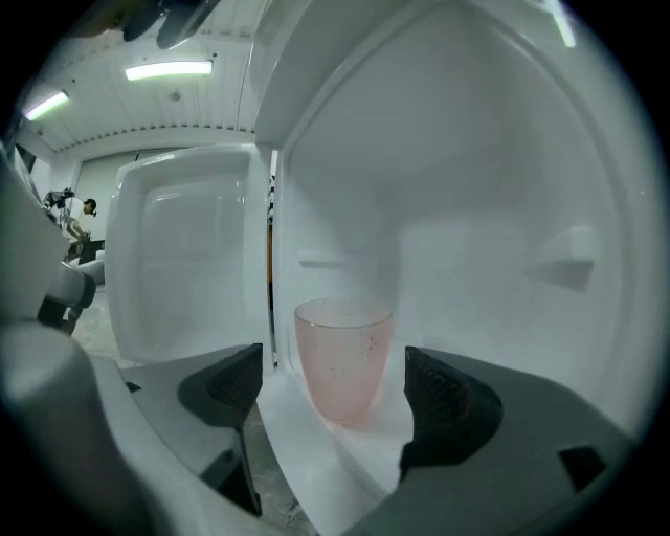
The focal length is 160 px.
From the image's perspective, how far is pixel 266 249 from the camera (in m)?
0.207

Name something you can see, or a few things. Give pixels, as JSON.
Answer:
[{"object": "pink cup", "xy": [342, 352]}]

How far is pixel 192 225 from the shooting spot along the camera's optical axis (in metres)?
0.199

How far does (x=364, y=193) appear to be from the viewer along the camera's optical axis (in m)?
0.253

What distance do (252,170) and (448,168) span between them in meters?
0.270

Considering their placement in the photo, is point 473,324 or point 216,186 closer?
point 473,324

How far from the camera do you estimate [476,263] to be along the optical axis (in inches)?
5.79

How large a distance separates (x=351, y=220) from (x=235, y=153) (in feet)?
0.702

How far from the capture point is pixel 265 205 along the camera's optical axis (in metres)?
0.204

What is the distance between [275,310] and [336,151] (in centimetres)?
23.0

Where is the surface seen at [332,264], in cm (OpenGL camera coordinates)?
(-0.4, 1.0, -23.9)

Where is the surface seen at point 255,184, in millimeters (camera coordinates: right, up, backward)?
(-114, 125, -198)

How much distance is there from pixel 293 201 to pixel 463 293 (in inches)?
9.91

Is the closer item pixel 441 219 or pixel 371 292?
pixel 441 219

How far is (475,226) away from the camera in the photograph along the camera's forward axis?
5.66 inches

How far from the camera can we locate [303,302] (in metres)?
0.216

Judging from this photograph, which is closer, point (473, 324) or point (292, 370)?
point (473, 324)

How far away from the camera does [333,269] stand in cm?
24.0
